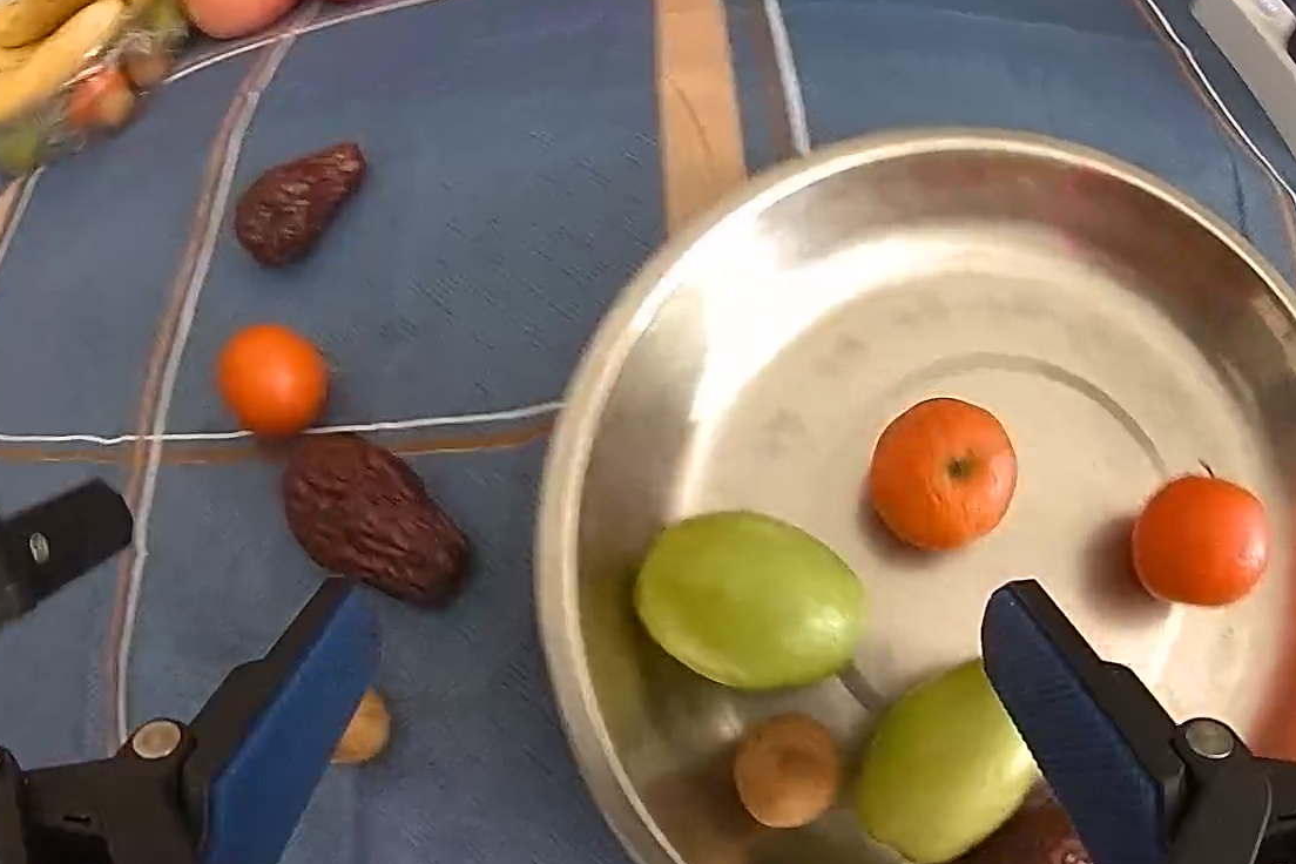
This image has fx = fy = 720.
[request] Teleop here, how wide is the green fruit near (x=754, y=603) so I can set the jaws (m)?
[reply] 0.050
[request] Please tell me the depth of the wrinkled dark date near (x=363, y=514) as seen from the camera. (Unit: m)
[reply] 0.168
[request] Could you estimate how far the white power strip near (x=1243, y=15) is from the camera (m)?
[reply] 0.232
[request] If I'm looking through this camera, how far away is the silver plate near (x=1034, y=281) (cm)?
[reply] 20.5
